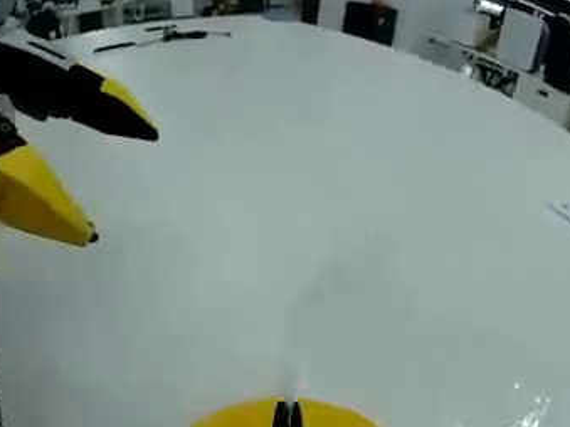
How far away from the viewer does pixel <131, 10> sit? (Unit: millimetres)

4478 millimetres

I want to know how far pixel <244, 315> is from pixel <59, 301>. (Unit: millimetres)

123 millimetres

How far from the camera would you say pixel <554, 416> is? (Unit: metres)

0.152 metres

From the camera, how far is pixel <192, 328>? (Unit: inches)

7.7 inches

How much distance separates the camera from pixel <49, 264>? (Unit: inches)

8.4 inches

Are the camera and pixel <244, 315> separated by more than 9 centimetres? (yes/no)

Yes

